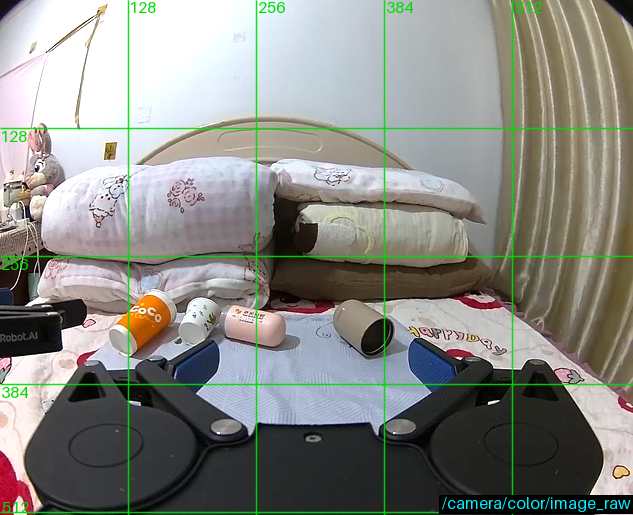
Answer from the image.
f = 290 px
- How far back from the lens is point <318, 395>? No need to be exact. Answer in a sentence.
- Point <318, 395> lies at roughly 40 cm from the camera.
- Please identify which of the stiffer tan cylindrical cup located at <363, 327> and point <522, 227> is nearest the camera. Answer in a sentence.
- Of the stiffer tan cylindrical cup located at <363, 327> and point <522, 227>, nearest the camera position is the stiffer tan cylindrical cup located at <363, 327>.
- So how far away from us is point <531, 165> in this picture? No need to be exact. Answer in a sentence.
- Point <531, 165> appears at a camera distance of 93 cm.
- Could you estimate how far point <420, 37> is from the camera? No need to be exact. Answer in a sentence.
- Seen from the camera, point <420, 37> lies at a depth of 96 cm.
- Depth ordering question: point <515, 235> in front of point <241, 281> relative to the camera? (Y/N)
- N.
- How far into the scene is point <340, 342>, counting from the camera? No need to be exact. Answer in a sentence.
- The distance from the camera to point <340, 342> is 55 cm.
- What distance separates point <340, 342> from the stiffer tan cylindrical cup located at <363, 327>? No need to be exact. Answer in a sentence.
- The segment joining point <340, 342> and the stiffer tan cylindrical cup located at <363, 327> has a length of 8 cm.
